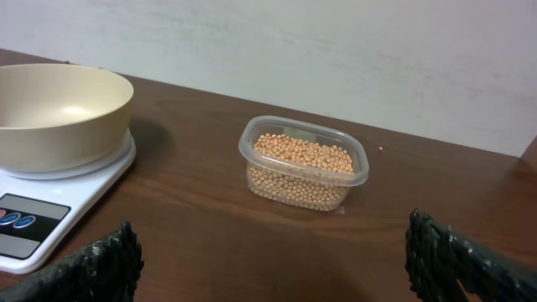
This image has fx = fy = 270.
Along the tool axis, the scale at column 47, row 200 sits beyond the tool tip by 14.8 cm.
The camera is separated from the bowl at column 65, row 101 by 35.5 cm.
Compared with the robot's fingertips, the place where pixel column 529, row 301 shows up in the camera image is lower.
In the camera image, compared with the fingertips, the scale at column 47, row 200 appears higher.
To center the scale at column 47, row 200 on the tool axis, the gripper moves 21.6 cm to the left and 8.4 cm down.
